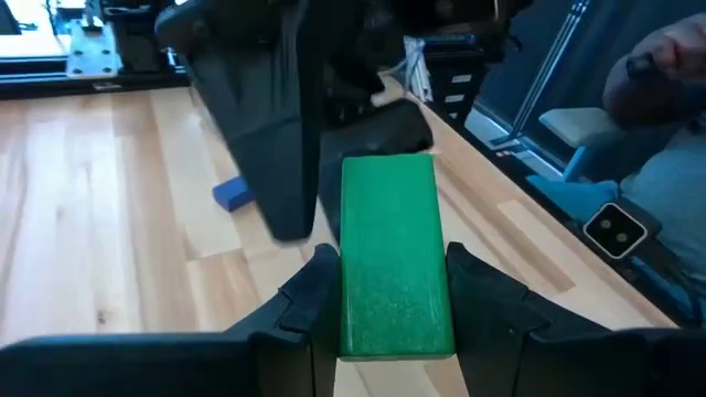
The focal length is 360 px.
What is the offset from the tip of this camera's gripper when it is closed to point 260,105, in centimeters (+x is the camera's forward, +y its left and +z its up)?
(0.1, 4.0, 4.9)

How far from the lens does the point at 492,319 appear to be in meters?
0.070

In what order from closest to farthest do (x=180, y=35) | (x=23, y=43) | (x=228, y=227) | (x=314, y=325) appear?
1. (x=314, y=325)
2. (x=180, y=35)
3. (x=228, y=227)
4. (x=23, y=43)

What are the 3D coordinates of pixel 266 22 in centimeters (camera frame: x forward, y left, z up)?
(11.1, 2.8, 5.6)

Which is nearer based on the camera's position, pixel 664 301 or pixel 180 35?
pixel 180 35

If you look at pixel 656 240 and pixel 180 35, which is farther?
pixel 656 240

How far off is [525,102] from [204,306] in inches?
89.48

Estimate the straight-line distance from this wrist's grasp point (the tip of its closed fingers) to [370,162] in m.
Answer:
0.032

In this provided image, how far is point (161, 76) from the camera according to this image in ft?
1.507

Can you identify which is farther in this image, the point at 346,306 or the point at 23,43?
the point at 23,43

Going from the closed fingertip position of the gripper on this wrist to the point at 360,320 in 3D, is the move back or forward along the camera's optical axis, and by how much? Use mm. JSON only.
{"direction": "back", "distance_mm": 17}

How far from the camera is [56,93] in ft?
1.352

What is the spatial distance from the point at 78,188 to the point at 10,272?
0.092 m

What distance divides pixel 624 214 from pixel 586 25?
187.5cm

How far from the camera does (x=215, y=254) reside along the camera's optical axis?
0.290m

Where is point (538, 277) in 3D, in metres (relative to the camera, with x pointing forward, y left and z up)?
(0.325, -0.167, -0.069)

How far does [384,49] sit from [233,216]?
0.218 metres

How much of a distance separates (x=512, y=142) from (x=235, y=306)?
2.191 m

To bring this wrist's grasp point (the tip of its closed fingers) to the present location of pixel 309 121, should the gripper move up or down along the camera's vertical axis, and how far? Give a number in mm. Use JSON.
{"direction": "up", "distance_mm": 43}

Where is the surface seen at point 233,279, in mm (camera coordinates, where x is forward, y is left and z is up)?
(276, 95, -60)

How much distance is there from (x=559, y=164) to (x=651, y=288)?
1907 millimetres

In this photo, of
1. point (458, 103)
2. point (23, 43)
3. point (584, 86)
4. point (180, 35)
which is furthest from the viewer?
point (584, 86)

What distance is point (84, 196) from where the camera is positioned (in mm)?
313

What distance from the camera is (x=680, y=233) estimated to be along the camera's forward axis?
32.6 cm

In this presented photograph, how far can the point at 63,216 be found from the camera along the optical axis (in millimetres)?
294

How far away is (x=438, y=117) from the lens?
0.518m

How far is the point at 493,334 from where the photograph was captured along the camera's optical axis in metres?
0.069
